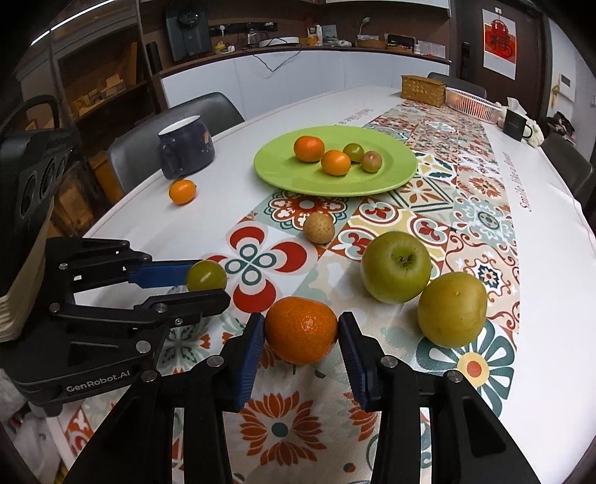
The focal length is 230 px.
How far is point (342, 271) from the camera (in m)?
0.181
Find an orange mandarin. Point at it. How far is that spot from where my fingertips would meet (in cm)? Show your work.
Where the fingertips would meet: at (303, 319), depth ≈ 12.9 cm
Orange mandarin: at (301, 329), depth ≈ 10.3 cm
Ahead = object depth - fingertip depth = 10.3 - 12.9 = -2.6 cm
Right of the fingertips ≈ -0.1 cm
Down from the fingertips ≈ -0.3 cm
Straight-line distance = √(ahead² + right² + down²) = √((-2.6)² + (-0.1)² + (-0.3)²) = 2.6 cm
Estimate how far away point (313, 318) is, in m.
0.106
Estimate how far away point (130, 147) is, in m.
0.355
